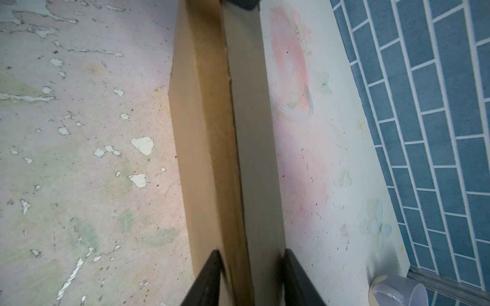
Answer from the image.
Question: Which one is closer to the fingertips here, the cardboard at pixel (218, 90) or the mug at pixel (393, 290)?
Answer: The cardboard.

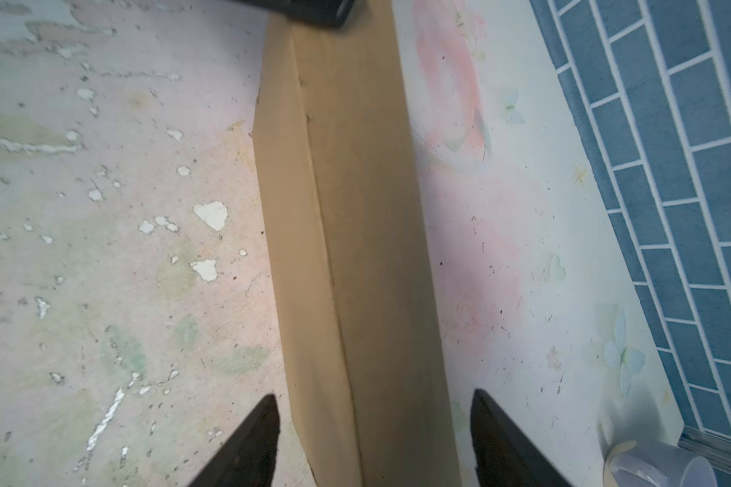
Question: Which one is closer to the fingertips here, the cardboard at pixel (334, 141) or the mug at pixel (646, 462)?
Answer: The cardboard.

